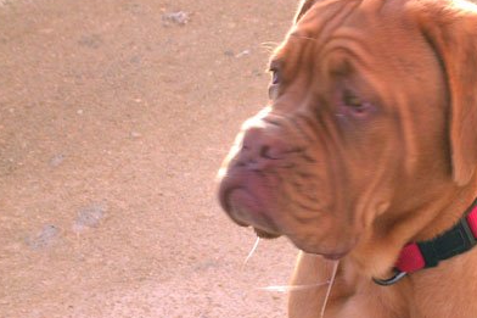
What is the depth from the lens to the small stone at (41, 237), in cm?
417.2
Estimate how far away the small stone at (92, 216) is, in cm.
430.5
